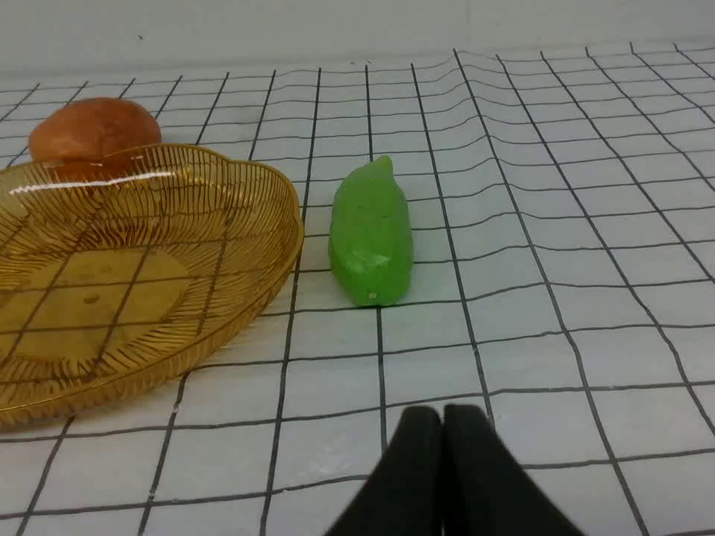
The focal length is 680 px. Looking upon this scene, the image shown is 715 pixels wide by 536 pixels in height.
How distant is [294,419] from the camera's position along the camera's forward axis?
0.313 meters

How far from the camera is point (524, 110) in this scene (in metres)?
0.600

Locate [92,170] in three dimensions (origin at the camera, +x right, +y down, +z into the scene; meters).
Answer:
(-0.177, -0.065, 0.477)

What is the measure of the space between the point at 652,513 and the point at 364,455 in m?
0.118

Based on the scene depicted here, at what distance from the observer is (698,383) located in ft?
1.014

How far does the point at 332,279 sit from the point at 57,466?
17.1cm

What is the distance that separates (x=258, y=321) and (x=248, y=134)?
26.8cm

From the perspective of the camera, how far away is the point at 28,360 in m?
0.365

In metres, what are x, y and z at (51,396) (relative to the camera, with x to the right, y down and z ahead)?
(-0.123, 0.052, 0.288)

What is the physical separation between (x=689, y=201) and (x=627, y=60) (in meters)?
0.303

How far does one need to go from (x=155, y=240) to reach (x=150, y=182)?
0.163ft

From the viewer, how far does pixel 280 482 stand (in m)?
0.285

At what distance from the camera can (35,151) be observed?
49.4 cm

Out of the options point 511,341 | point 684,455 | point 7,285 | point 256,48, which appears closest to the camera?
point 684,455

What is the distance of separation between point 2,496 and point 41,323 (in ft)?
0.389

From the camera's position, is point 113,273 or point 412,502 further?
point 113,273

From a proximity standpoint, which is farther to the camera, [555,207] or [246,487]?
[555,207]

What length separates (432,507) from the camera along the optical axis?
83 millimetres

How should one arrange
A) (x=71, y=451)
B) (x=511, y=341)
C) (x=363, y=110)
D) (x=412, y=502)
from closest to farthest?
1. (x=412, y=502)
2. (x=71, y=451)
3. (x=511, y=341)
4. (x=363, y=110)

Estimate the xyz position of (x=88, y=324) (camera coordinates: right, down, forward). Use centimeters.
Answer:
(-14.6, 3.1, 38.6)

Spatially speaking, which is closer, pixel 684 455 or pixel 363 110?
pixel 684 455

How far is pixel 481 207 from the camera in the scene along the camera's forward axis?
1.513ft

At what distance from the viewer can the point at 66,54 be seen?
0.743m
